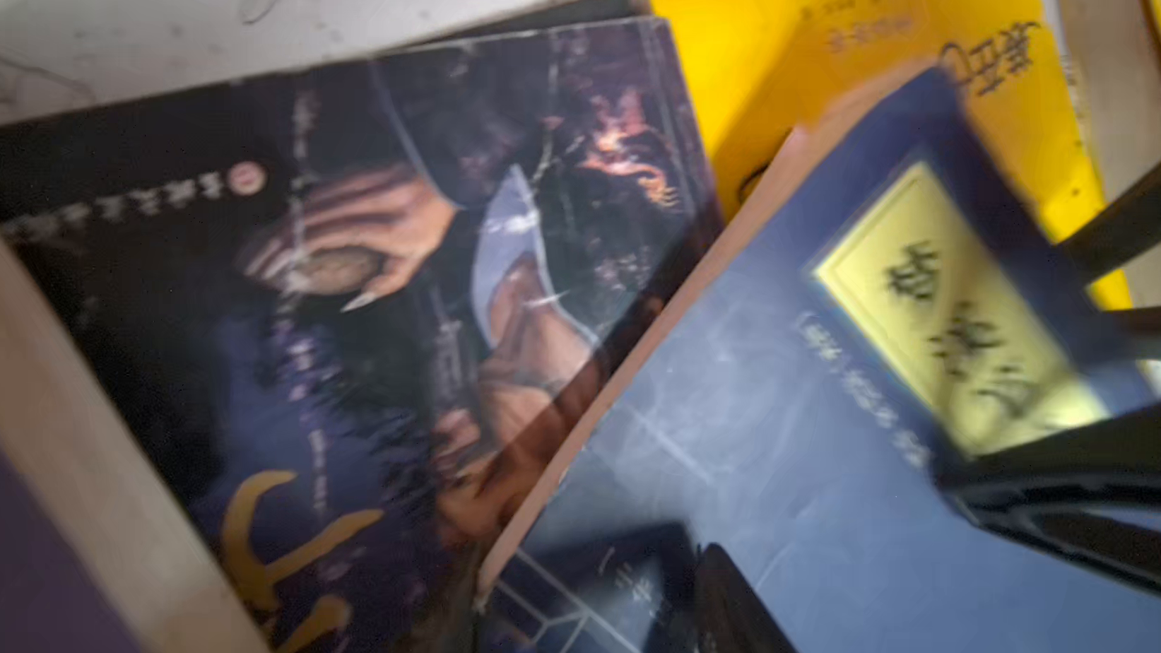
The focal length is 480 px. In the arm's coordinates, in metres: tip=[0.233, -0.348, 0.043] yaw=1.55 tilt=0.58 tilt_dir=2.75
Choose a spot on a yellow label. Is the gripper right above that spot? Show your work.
Yellow label: at (909, 272)
Where the gripper would land: (584, 575)
Error right in the picture: about 0.070 m
Error up in the picture: about 0.056 m
Picture right, in the arm's axes = (cos(yaw), sin(yaw)) = (cos(1.55), sin(1.55)) = (0.021, 1.000)
Picture up, in the arm's axes = (-sin(yaw), cos(yaw)) = (-1.000, 0.021)
Move = error right * picture right + error up * picture up = 0.070 * (0.021, 1.000) + 0.056 * (-1.000, 0.021) = (-0.055, 0.071) m
Target = tip + move = (0.233, -0.348) + (-0.055, 0.071) = (0.178, -0.277) m
Distance to move = sqrt((-0.055)^2 + 0.071^2) = 0.090 m
Lined up (within 0.02 m)? 0.090 >= 0.02, so no
